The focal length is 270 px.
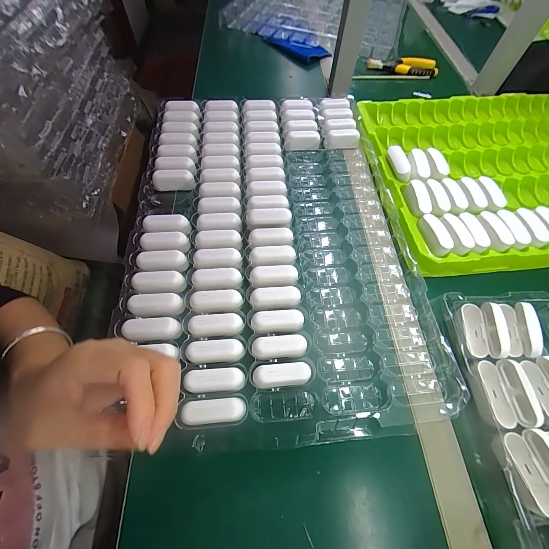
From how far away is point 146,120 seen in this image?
4.313 feet

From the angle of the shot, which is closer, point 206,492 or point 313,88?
point 206,492

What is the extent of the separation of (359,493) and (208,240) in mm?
333

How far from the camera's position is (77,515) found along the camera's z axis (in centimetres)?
28.9

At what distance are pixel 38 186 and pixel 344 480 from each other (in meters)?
0.96

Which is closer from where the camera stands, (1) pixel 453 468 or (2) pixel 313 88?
(1) pixel 453 468

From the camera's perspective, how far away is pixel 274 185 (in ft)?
1.39

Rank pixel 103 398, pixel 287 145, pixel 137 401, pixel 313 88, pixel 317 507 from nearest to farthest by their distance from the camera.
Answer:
pixel 137 401, pixel 103 398, pixel 317 507, pixel 287 145, pixel 313 88

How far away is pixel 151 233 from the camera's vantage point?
0.37 metres

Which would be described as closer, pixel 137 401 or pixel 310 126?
pixel 137 401

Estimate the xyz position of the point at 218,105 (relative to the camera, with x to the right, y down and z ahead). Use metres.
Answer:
(-0.106, -0.320, 0.506)

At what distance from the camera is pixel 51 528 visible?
264 millimetres

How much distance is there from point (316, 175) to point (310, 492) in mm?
438

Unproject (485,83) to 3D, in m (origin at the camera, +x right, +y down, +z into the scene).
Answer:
(0.461, -0.418, 0.577)

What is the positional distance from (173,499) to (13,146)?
736mm

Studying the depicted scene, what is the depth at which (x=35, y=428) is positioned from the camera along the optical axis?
6.51 inches

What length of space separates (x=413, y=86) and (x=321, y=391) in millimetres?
750

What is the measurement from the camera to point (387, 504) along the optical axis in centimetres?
26.7

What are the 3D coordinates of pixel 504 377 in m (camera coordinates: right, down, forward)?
(0.256, 0.114, 0.298)

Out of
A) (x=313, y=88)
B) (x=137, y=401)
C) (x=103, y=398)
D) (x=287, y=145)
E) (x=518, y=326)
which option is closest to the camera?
(x=137, y=401)

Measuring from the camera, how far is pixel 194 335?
314 millimetres

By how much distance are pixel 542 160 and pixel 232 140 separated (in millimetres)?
573

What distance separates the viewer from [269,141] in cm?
47.2
